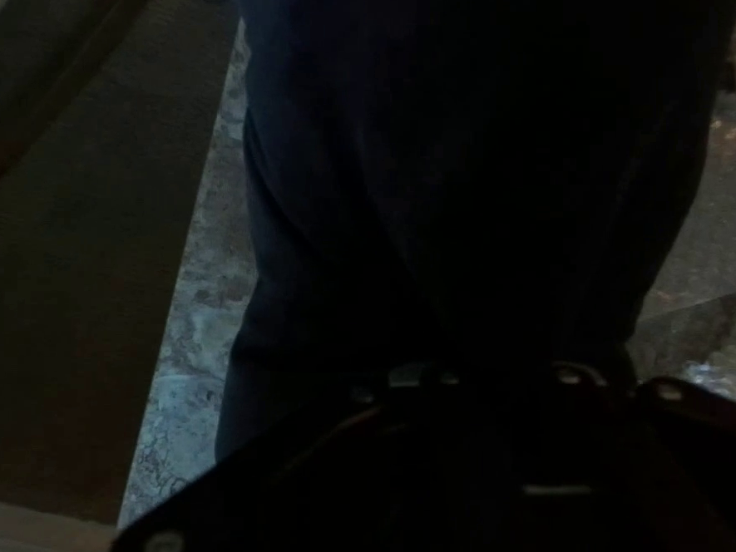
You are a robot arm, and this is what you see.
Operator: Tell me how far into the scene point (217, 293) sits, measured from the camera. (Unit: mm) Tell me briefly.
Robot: Point (217, 293) sits 292 mm from the camera.
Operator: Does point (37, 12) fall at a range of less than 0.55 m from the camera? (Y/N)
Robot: N
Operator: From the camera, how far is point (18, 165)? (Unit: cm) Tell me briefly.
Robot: The distance between the lens and point (18, 165) is 82.3 cm.
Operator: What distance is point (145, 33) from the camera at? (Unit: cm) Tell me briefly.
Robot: From where the picture was taken, point (145, 33) is about 80.6 cm away.
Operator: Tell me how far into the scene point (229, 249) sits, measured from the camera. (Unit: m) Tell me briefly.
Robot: Point (229, 249) sits 0.290 m from the camera.
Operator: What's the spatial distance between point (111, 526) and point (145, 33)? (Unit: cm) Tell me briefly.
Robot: The distance of point (111, 526) from point (145, 33) is about 69.9 cm.
